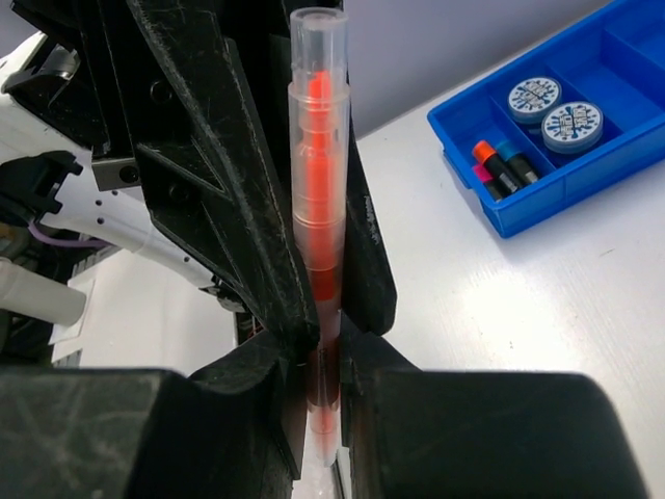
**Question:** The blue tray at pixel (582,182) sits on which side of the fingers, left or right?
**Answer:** right

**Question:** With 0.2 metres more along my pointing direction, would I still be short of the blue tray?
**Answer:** Yes

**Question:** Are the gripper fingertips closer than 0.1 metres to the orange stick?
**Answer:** Yes

